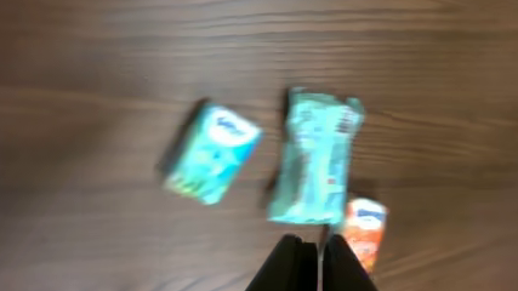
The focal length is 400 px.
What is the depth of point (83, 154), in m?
0.299
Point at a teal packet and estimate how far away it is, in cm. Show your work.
Location: (323, 118)
Opposite edges: (305, 223), (328, 95)
Apparent span = √((328 - 305)² + (223 - 95)²) = 130 px
Real span ≈ 11.6 cm
Depth = focal length · real span / apparent span = 400 · 11.6 / 130 = 35.7 cm
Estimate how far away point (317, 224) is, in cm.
39.8
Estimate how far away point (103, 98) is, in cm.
29.9
